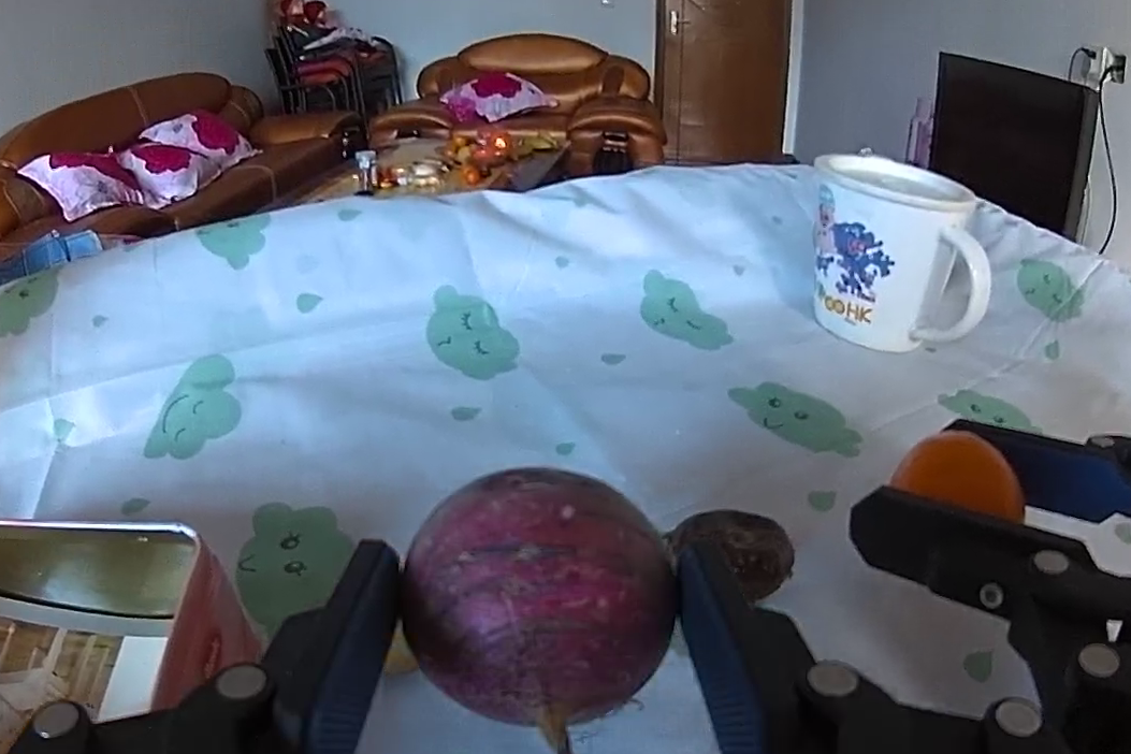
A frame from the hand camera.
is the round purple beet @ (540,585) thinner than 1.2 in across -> no
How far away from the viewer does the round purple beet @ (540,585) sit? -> Approximately 10.1 cm.
